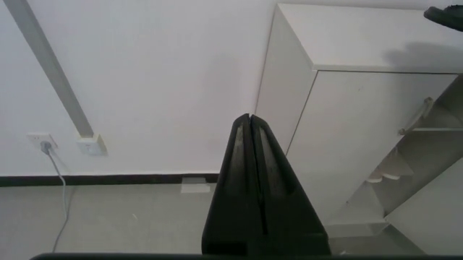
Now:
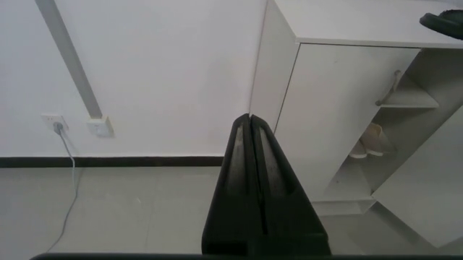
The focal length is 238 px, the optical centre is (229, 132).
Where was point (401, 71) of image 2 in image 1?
[432, 99]
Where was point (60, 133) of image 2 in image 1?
[48, 152]
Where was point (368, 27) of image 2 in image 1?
[395, 48]
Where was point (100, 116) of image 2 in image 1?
[91, 135]
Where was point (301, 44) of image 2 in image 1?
[319, 71]
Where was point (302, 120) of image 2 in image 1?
[314, 150]
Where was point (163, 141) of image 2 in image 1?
[160, 159]
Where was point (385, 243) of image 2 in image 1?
out of view
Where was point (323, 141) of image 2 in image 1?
[336, 171]
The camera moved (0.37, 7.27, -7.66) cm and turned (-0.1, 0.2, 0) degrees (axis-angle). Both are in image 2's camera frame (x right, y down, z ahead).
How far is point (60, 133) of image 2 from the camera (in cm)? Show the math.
In image 1: (48, 152)
Lens distortion: small
Corrected for the turn = (48, 152) rotated by (0.1, -0.2, 0) degrees = (47, 152)
Disparity in y = 152 - 133 = 19 px
Pixels from centre = 152 - 132 = 20 px
Depth = (focal length × move down - pixels from centre × move ahead) / disparity = (238 × 7.27 - 20 × (-7.66)) / 19 = (1730.26 - (-153.2)) / 19 = 1883.46 / 19 = 99.1 cm
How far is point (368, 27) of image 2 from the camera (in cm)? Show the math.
In image 1: (395, 48)
Lens distortion: small
Corrected for the turn = (395, 48) rotated by (0.1, -0.2, 0) degrees = (394, 48)
Disparity in x = 394 - 368 = 26 px
Pixels from centre = 394 - 229 = 165 px
Depth = (focal length × move right - pixels from centre × move ahead) / disparity = (238 × 0.37 - 165 × (-7.66)) / 26 = (88.06 - (-1263.9)) / 26 = 1351.96 / 26 = 52.0 cm
